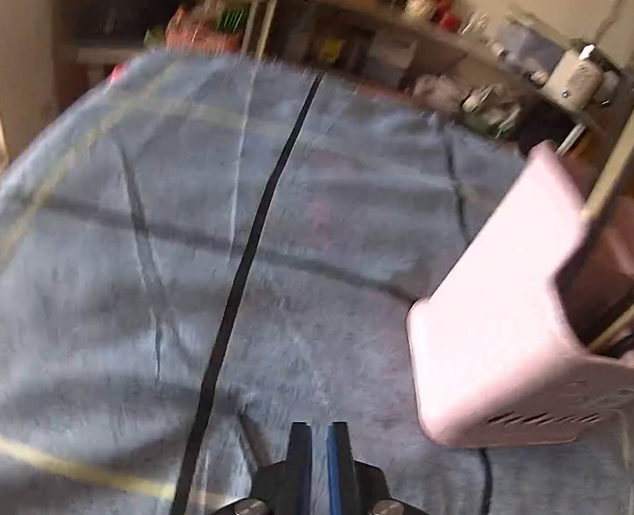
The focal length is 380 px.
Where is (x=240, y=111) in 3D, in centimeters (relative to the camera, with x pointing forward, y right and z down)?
(34.7, -7.2, -14.3)

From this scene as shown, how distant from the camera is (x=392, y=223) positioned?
294 millimetres

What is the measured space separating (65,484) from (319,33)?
1452 mm

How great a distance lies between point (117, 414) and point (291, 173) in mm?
215

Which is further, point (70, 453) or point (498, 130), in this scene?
point (498, 130)

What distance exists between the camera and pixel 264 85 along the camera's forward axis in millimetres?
395

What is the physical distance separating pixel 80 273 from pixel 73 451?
104 mm

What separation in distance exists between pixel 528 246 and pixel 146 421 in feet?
0.626

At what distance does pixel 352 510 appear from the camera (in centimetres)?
7.2

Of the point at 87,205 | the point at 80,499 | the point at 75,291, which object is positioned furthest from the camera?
the point at 87,205

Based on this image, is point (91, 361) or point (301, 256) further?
point (301, 256)

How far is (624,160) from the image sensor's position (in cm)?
10.1

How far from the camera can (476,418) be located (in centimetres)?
17.2

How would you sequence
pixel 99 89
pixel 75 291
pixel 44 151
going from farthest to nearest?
pixel 99 89
pixel 44 151
pixel 75 291

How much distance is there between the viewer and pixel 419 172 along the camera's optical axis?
358mm

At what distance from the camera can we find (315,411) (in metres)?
0.183

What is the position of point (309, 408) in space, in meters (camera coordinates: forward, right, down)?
(0.183, -0.004, 0.076)

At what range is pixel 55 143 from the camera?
26.3 cm

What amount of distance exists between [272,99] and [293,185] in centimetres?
14.6

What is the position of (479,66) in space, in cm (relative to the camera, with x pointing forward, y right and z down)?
(127.5, 61.2, -78.1)

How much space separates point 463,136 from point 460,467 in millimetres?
408

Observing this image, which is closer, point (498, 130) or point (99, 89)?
point (99, 89)

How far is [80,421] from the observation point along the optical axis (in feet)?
0.480
